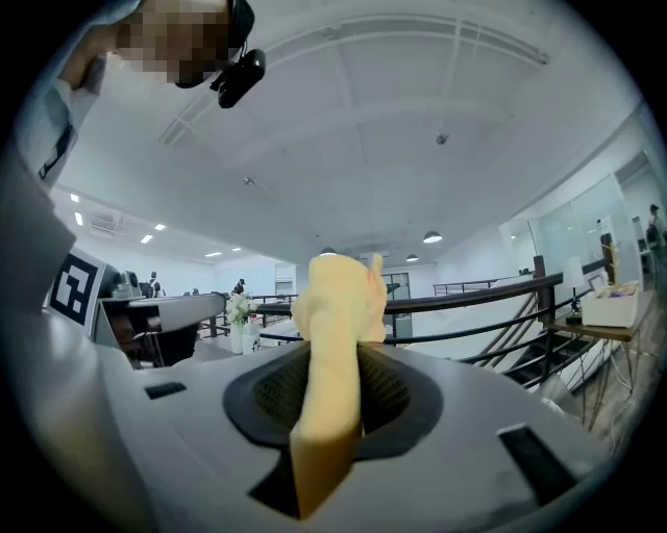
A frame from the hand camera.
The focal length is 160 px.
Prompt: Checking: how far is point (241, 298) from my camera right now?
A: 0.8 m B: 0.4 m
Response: A

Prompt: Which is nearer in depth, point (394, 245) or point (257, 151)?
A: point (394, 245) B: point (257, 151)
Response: B

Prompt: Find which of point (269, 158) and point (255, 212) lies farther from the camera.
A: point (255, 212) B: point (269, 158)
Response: A

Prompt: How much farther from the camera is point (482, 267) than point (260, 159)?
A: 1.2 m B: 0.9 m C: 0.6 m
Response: B

